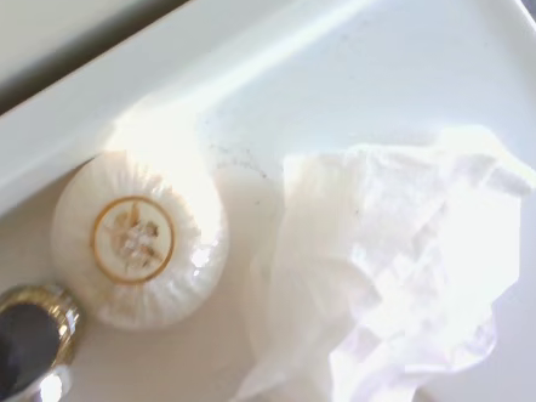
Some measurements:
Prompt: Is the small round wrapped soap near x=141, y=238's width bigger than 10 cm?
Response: no

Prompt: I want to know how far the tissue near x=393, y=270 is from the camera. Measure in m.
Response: 0.237 m

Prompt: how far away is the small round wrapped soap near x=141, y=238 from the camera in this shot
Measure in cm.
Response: 24.7 cm

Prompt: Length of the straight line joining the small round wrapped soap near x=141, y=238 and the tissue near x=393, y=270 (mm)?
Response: 84 mm

